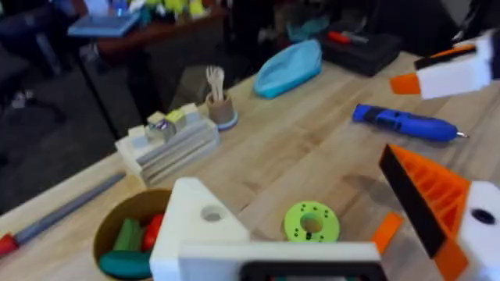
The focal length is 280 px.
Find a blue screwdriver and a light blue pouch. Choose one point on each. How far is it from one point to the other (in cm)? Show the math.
Blue screwdriver: at (430, 128), depth ~ 58.1 cm
Light blue pouch: at (294, 65), depth ~ 76.0 cm
Gap in the image plane ~ 30.5 cm
Depth gap = 76.0 - 58.1 = 17.9 cm
Distance = sqrt(gap in the image plane**2 + depth gap**2) = sqrt(30.5**2 + 17.9**2) = 35.4 cm
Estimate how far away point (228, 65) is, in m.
2.675
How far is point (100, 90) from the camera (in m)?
2.508
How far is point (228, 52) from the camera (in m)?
2.862
